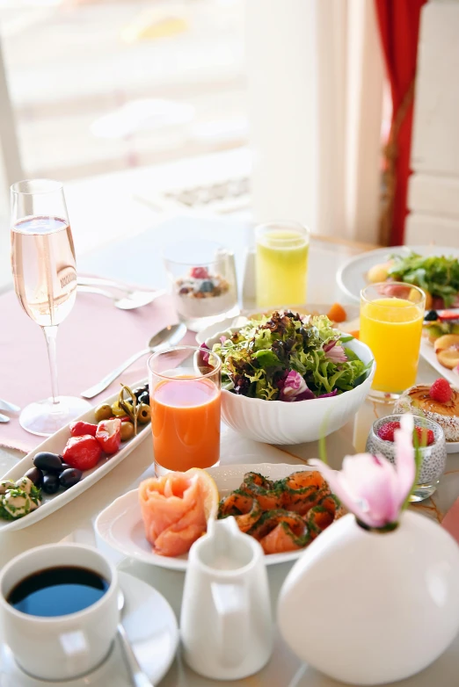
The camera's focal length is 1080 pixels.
Give an estimate of the overall length of the glass of orange juice seen at column 185, row 408.
Answer:
4.0 in.
The white creamer jug seen at column 226, row 605: how long?
Answer:
4.1 in.
From end to end, how long is the glass of yellow juice seen at column 392, row 335?
Answer:
4.4 in.
Okay, and how long is the champagne flute seen at column 44, row 286?
Answer:
8.6 in.
Planning a pinch grasp: is the glass of yellow juice seen at column 392, row 335 narrower than the 1.5 in finger gap? Answer yes or no.
Answer:
No.
